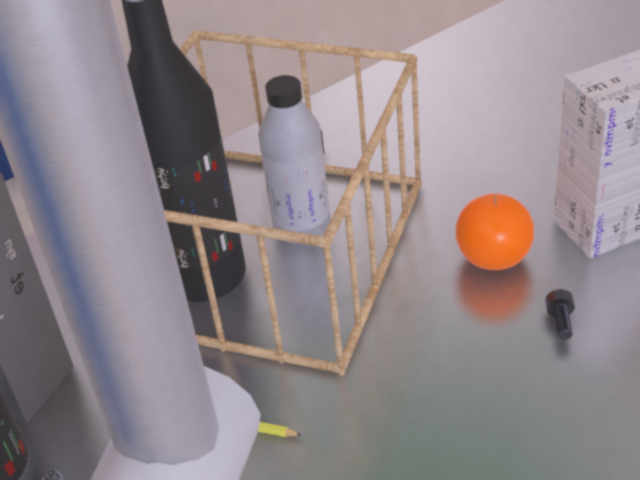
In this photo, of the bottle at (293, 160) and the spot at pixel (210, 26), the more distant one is the spot at pixel (210, 26).
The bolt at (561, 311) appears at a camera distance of 875 millimetres.
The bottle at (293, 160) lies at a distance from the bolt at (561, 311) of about 256 millimetres.
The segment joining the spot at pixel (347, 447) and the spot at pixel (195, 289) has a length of 208 millimetres.
